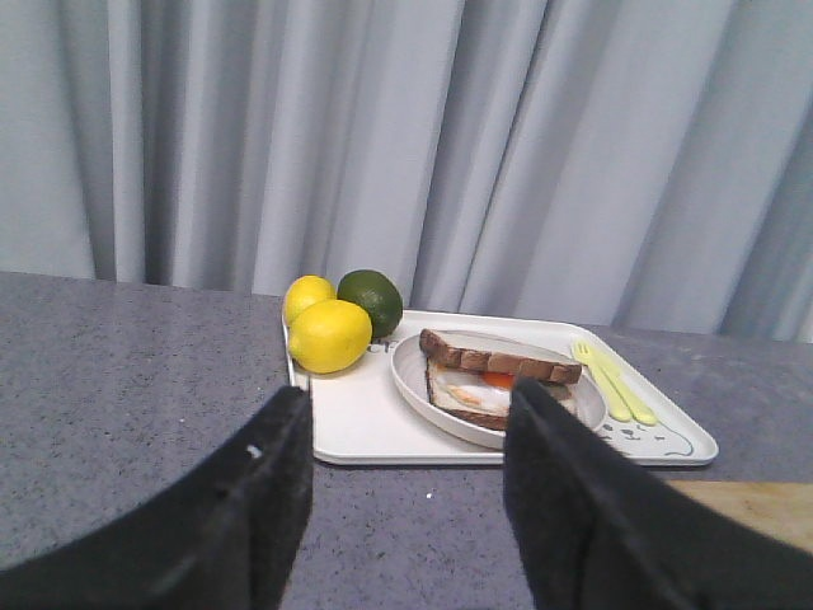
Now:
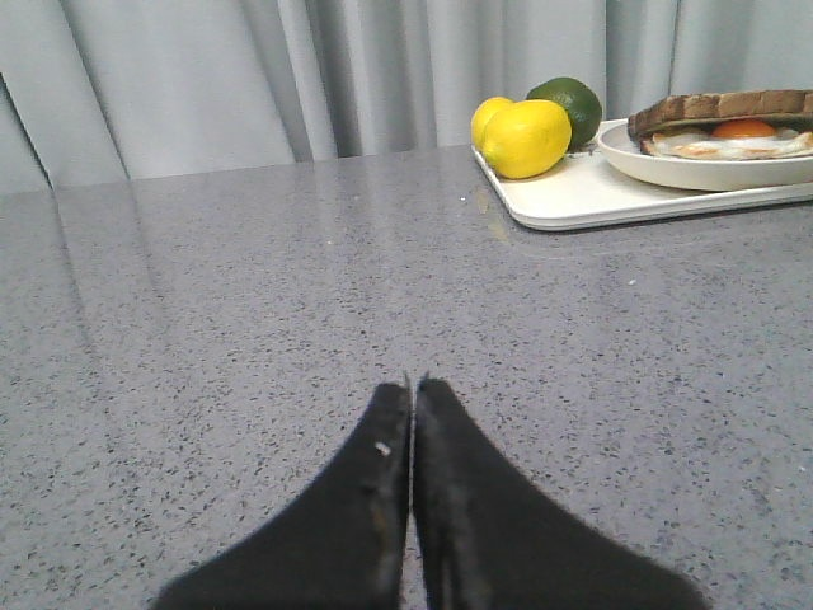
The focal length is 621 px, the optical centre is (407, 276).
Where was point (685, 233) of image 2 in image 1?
[437, 492]
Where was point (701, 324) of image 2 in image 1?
out of view
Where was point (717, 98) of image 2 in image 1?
[488, 355]
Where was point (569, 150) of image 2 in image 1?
[370, 344]
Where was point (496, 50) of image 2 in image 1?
[325, 217]
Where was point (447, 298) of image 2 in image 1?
hidden
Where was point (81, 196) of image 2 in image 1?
out of view
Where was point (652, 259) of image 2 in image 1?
[403, 530]
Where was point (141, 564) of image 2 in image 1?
out of view
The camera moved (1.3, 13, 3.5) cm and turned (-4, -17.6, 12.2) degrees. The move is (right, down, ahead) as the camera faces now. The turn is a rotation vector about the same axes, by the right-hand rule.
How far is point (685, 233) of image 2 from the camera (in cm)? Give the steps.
Match in image 1: (437, 492)
Lens distortion: small
Corrected for the turn = (437, 492) rotated by (4, 17.6, -12.2) degrees = (678, 426)
Shift in y = 426 - 233 = 193 px
Pixels from centre = 426 - 276 = 150 px
Depth = (focal length × move down - pixels from centre × move ahead) / shift = (621 × 13 - 150 × 3.5) / 193 = (8073 - 525) / 193 = 7548 / 193 = 39.1 cm
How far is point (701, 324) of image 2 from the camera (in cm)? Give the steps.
Match in image 1: out of view, so can't triangulate
Depth ≈ 28.4 cm
